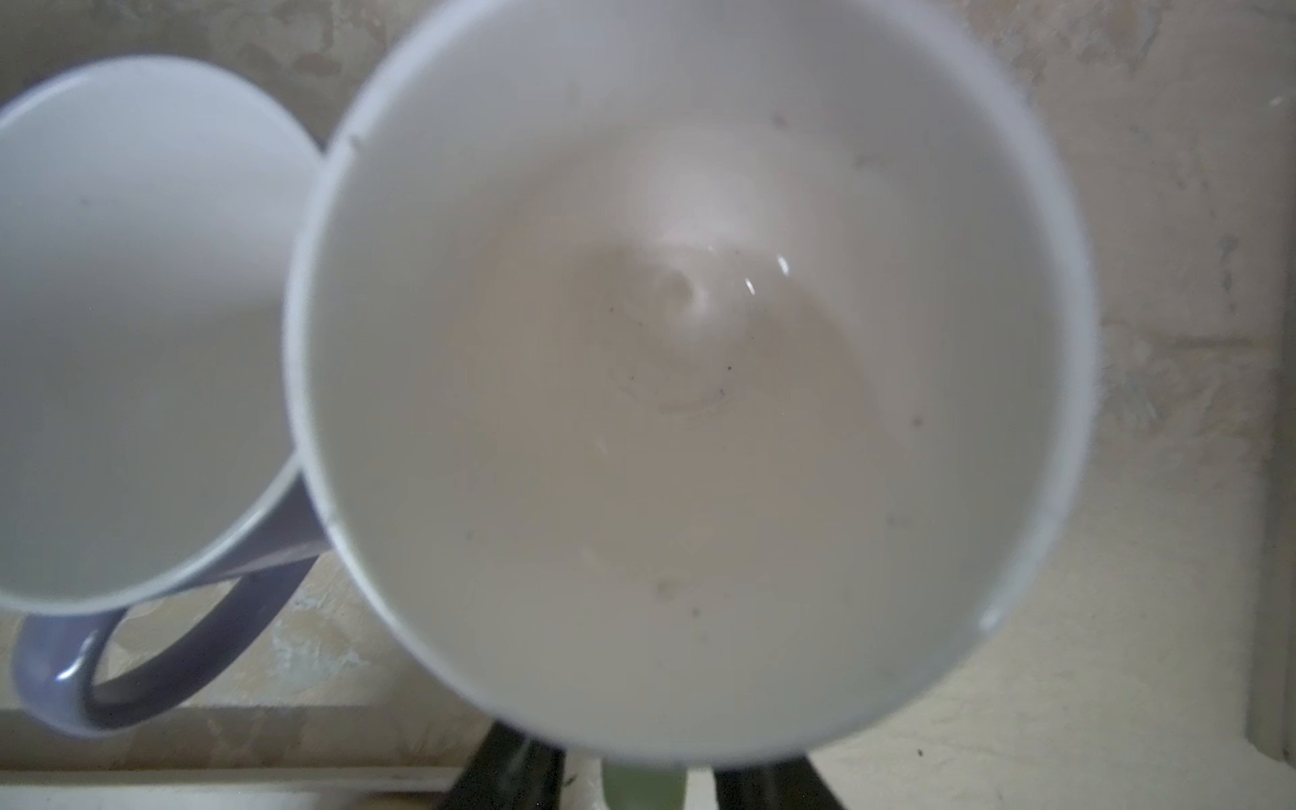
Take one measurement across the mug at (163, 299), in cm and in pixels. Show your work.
Physical size ≈ 12.6 cm
Edge pixels: (163, 57), (163, 709)
Size in pixels = 709 − 57 = 652 px
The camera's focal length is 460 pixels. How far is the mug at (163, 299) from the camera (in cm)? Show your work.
Distance from the camera = focal length × physical size / size in pixels = 460 × 12.6 / 652 = 8.9 cm
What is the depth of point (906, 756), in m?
0.139
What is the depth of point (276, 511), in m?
0.069
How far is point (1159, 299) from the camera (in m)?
0.150
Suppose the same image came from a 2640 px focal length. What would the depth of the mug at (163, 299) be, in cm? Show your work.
Distance from the camera = focal length × physical size / size in pixels = 2640 × 12.6 / 652 = 51.0 cm
